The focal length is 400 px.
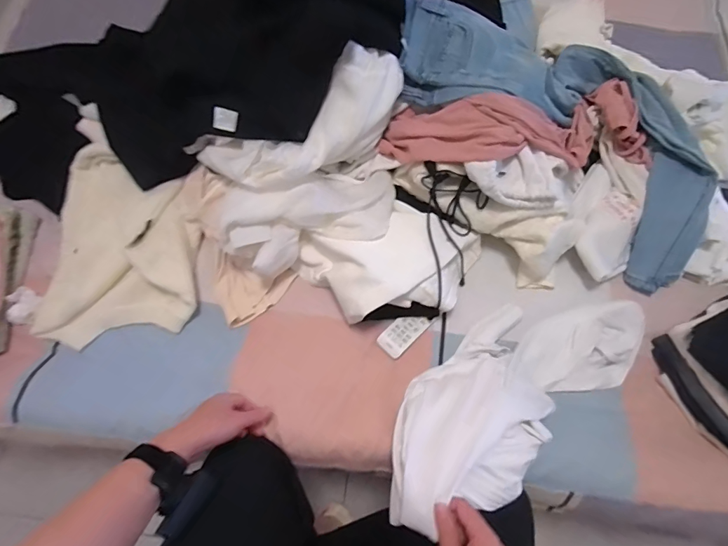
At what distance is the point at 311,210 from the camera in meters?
0.62

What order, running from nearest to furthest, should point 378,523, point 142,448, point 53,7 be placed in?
point 142,448 < point 378,523 < point 53,7

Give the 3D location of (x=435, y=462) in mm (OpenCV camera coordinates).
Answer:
(85, 225, 478)

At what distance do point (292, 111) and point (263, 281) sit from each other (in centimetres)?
28.6

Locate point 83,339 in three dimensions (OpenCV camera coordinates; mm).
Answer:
(-453, 107, 648)

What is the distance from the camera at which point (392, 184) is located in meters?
0.67

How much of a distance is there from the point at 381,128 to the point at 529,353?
432 mm

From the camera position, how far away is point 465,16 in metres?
0.66

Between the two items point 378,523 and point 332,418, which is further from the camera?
point 378,523

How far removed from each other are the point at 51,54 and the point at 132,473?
84.8cm

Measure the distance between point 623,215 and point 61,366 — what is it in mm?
956

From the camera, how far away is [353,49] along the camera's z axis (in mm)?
593

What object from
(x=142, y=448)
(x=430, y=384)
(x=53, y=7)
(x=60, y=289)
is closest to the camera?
(x=142, y=448)

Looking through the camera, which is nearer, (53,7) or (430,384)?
(430,384)

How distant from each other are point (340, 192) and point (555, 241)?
14.23 inches

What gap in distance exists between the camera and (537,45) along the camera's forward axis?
770mm

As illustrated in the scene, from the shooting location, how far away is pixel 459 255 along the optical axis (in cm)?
66.6

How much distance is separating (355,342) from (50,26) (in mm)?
989

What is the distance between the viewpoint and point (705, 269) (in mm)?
724

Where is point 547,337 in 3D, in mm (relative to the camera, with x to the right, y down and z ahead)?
(303, 107, 664)

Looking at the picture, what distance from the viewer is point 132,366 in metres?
0.64

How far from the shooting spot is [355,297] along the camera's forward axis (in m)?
0.60

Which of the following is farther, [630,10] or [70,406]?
[630,10]
